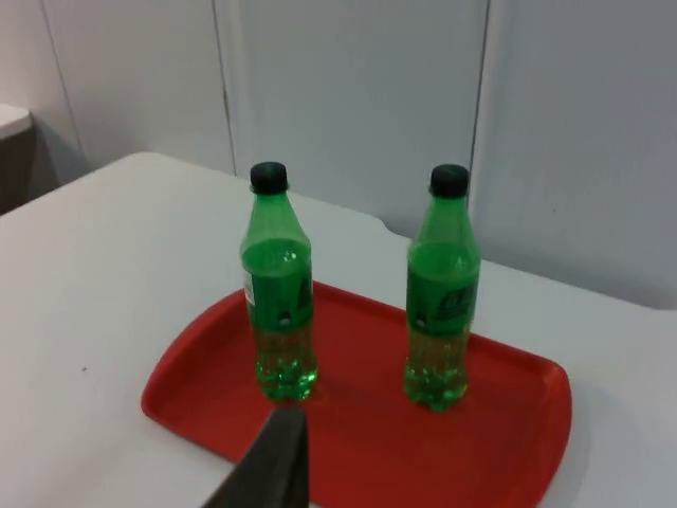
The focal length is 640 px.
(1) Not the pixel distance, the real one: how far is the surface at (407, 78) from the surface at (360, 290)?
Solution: approx. 26.4 cm
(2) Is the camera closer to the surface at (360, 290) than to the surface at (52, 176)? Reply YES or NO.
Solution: YES
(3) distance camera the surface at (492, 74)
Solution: approx. 72.7 cm
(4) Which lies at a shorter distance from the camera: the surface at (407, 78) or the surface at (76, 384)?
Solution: the surface at (76, 384)
